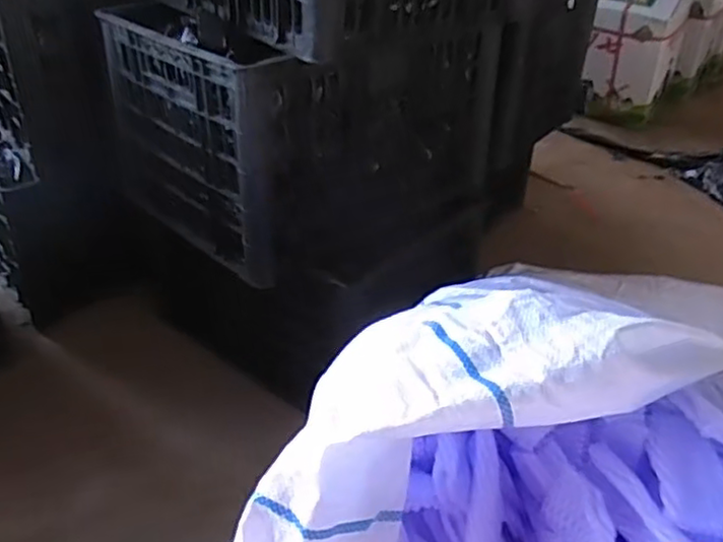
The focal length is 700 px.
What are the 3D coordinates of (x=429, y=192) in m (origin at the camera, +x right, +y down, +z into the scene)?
(0.107, -0.124, 1.101)

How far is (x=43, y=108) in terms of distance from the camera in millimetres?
1088

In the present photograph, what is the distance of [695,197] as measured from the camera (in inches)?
70.12

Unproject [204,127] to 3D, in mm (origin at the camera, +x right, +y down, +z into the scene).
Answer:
(-195, -179, 861)

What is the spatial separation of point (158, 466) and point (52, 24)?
68.9 centimetres

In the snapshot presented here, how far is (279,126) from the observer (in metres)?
0.823

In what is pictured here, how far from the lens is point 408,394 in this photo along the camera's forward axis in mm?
470

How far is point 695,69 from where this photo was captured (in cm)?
249.5

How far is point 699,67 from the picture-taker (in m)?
2.519

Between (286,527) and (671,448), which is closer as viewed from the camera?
(286,527)

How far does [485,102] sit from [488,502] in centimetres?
71.2

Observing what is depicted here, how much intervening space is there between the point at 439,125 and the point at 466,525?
67.4cm

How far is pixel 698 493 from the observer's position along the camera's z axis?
0.500m

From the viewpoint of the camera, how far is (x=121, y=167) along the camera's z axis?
106.5 centimetres

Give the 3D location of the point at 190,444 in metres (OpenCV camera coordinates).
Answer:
(-0.259, 0.262, 1.046)

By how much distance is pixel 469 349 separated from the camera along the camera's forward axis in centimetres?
50.6

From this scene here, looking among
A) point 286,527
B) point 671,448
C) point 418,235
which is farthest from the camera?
point 418,235

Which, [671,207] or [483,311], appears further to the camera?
[671,207]

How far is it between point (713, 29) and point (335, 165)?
2164 millimetres

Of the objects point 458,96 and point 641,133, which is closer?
point 458,96

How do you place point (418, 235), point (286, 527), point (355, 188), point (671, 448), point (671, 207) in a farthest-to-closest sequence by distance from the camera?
point (671, 207) > point (418, 235) > point (355, 188) > point (671, 448) > point (286, 527)

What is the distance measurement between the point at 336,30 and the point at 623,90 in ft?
5.808

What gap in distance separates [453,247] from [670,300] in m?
0.342
